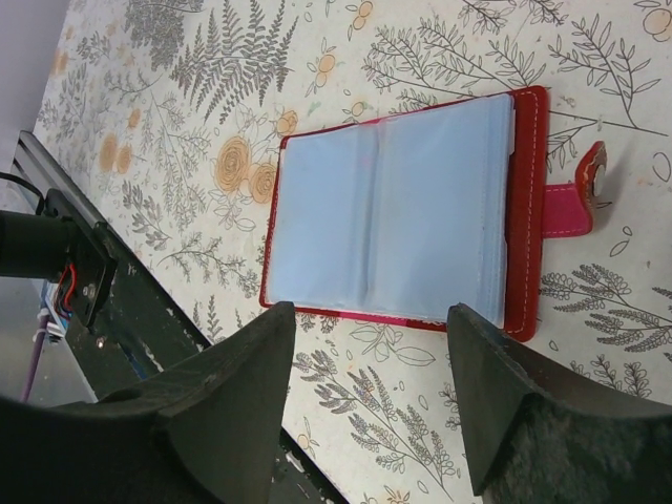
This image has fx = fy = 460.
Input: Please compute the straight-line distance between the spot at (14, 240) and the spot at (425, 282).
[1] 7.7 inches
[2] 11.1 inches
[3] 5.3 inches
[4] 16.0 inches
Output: [4] 16.0 inches
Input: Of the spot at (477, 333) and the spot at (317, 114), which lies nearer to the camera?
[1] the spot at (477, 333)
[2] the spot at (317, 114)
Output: [1] the spot at (477, 333)
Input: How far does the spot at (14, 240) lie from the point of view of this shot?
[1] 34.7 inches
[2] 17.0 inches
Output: [2] 17.0 inches
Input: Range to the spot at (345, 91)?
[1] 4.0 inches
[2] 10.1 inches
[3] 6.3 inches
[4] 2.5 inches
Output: [2] 10.1 inches
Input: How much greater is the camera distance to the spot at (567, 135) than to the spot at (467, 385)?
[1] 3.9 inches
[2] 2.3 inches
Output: [2] 2.3 inches
